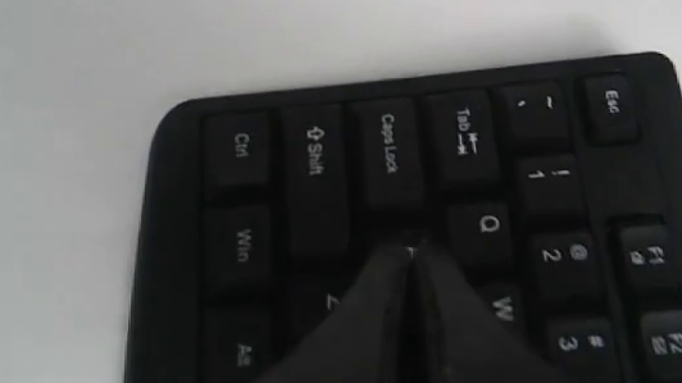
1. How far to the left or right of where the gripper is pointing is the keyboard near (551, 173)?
3.5 cm to the right
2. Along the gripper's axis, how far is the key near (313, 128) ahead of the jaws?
5.0 cm
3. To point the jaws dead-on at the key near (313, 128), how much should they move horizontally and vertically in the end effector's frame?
2.3 cm to the left; 2.2 cm up
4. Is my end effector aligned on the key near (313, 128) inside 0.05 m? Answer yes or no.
yes
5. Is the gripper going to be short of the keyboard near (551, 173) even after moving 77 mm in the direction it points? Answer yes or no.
no
